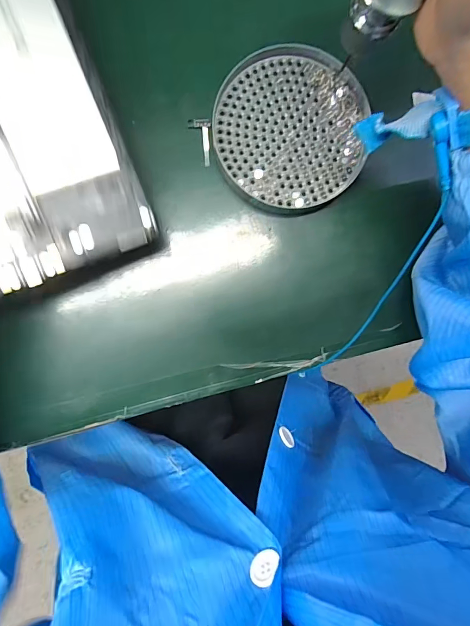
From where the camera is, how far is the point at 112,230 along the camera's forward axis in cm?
22.8

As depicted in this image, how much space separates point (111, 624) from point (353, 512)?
152 mm

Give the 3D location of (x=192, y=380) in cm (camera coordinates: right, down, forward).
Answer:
(-3.3, 5.2, 29.9)

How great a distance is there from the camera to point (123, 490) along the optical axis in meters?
0.28

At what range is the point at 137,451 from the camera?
358mm

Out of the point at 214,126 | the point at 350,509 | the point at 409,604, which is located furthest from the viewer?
the point at 214,126

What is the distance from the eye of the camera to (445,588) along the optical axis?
197 millimetres

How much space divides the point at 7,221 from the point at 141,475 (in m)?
0.23

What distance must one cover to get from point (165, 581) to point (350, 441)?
7.92 inches

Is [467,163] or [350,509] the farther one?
[350,509]

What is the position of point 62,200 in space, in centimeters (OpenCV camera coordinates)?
(-9.9, -6.5, 22.1)

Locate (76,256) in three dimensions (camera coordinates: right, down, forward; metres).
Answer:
(-0.093, -0.033, 0.225)

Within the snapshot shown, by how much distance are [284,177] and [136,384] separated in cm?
19.3

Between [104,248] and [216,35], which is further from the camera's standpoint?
[216,35]

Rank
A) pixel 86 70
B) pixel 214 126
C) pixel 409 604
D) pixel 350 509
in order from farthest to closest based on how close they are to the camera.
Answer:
pixel 214 126 > pixel 350 509 > pixel 86 70 > pixel 409 604

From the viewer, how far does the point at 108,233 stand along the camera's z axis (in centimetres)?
22.7

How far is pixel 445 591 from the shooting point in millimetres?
196

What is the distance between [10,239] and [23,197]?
0.03m

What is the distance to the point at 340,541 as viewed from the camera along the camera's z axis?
23.0 cm

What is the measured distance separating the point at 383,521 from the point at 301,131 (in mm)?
274

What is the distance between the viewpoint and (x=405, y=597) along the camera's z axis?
0.19 metres

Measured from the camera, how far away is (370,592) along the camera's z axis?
19.8 cm

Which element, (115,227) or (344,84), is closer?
(115,227)
